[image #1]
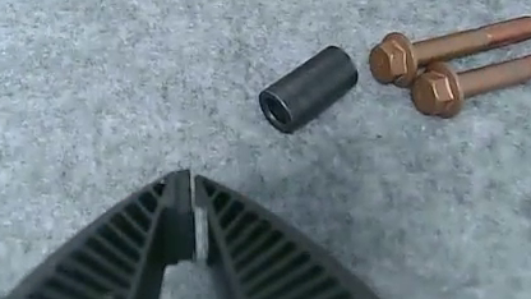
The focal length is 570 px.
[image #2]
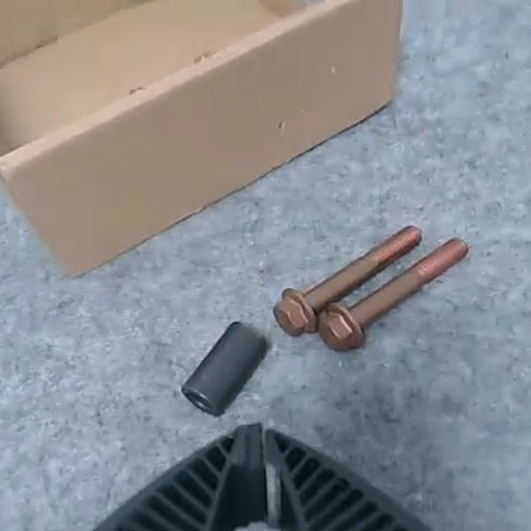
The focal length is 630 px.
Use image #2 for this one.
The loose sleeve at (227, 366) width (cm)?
1.7 cm.
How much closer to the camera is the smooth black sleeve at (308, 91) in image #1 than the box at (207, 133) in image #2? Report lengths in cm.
6.8 cm.
